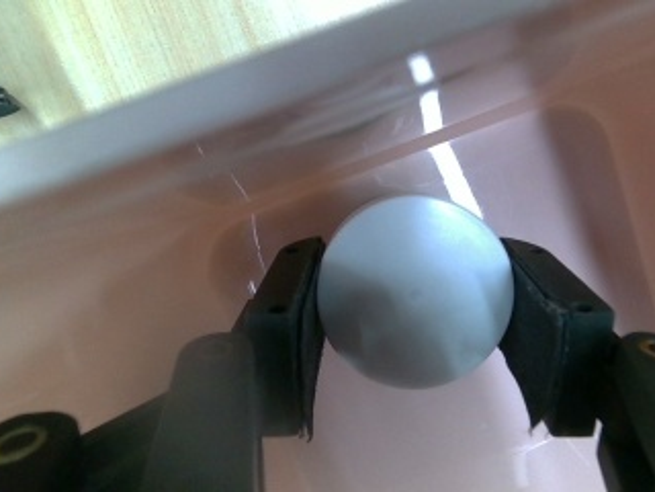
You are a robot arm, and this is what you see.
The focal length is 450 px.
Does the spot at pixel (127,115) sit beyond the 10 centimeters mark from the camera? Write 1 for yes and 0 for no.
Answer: 1
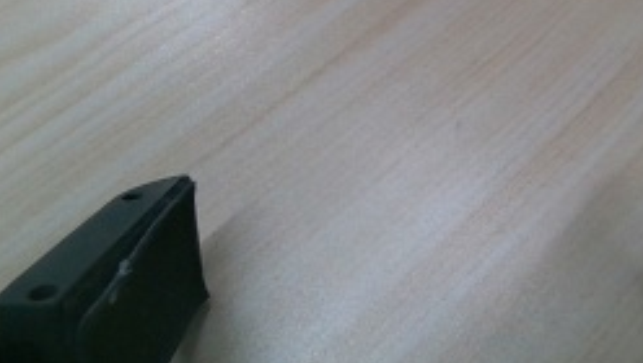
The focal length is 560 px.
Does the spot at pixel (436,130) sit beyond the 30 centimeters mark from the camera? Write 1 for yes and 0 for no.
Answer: 0
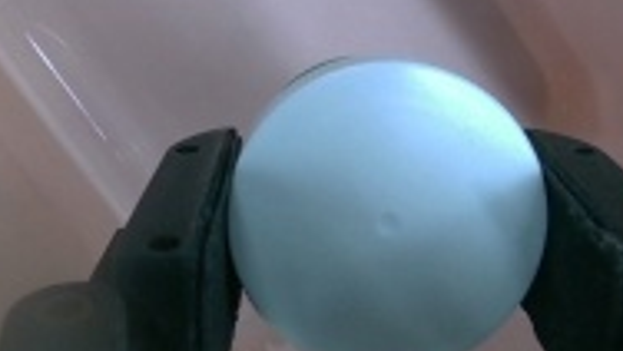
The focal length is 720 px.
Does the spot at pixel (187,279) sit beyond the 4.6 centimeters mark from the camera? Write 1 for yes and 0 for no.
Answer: 1
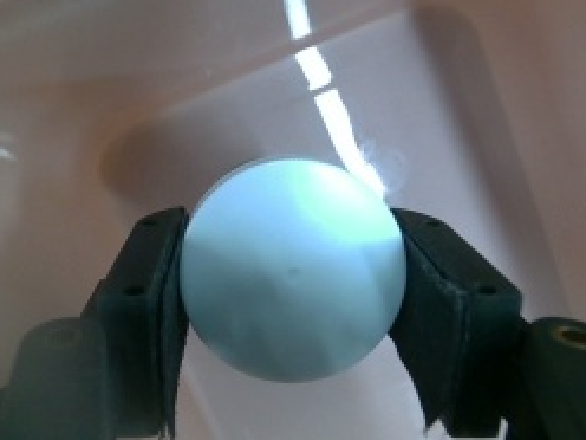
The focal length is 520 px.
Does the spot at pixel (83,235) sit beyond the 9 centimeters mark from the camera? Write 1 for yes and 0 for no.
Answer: 1
